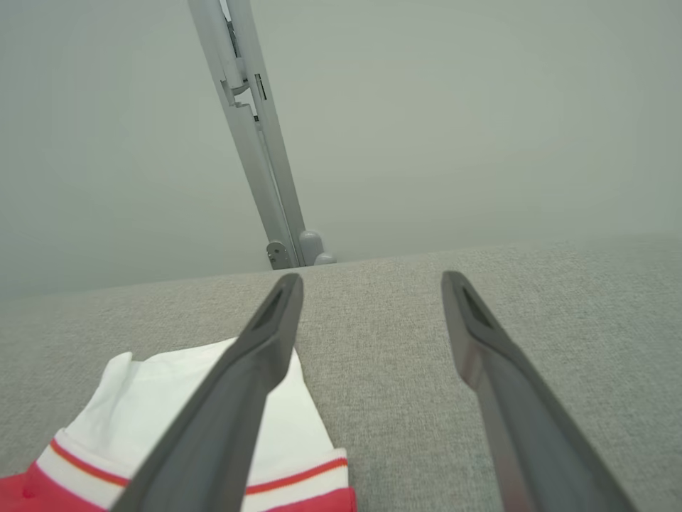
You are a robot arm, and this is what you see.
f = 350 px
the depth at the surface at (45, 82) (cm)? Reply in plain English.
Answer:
It's roughly 51.2 cm from the lens.
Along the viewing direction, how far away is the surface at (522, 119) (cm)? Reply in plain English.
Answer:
About 50.2 cm from the camera.
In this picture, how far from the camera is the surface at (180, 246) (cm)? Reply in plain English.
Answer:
About 65.8 cm from the camera.
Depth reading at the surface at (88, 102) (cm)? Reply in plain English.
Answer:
I'd estimate 52.4 cm.
